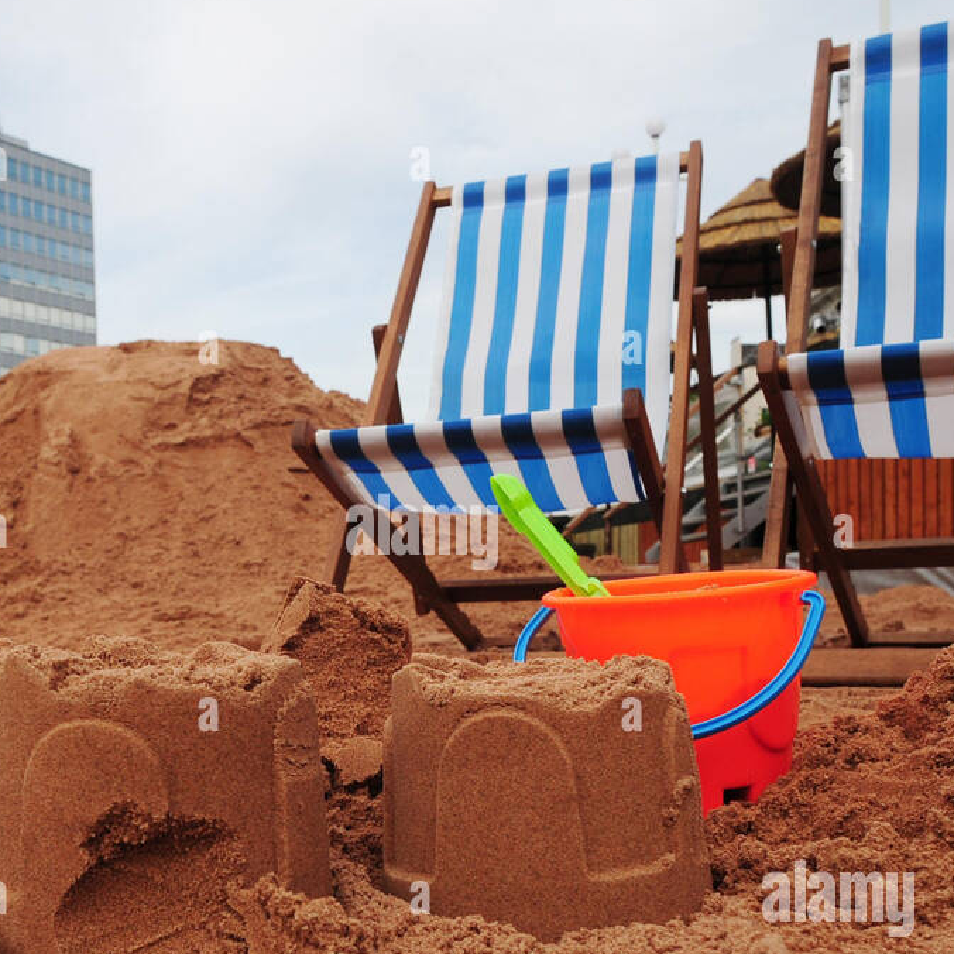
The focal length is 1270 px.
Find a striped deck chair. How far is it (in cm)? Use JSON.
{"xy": [538, 364], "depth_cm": 209.3}
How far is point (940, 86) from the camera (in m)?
1.830
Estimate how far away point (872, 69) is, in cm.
185.9
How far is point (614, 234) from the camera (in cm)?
211.6
